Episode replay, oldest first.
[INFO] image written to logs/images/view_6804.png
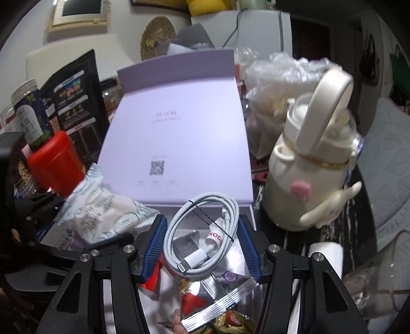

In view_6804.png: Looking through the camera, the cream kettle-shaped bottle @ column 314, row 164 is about 4.4 inches away.
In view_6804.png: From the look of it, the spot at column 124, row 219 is 5.3 inches from the camera.
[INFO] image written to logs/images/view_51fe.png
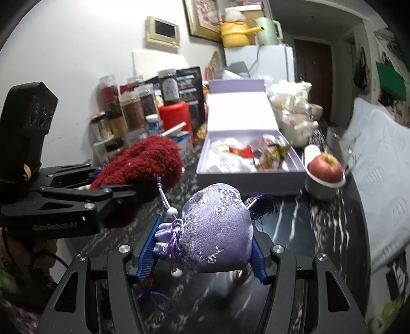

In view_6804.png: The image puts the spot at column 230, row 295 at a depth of 3.7 inches.
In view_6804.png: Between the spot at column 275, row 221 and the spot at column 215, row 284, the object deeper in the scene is the spot at column 275, row 221.
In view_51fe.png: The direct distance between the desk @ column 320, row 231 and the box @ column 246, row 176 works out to 6.9 inches.
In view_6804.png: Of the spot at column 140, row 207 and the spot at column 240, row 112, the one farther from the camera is the spot at column 240, row 112.
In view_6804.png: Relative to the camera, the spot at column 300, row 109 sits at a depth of 4.7 inches.
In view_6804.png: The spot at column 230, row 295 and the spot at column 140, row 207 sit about 4.7 inches from each other.
